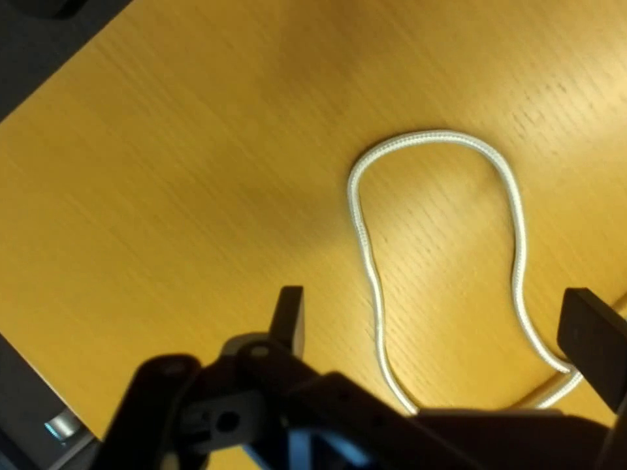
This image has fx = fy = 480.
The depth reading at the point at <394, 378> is 0.305 metres.
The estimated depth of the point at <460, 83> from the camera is 0.241 metres.
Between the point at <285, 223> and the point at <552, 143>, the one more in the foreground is the point at <552, 143>.
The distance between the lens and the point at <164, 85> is 0.275 metres.
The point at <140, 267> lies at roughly 0.318 metres from the camera.
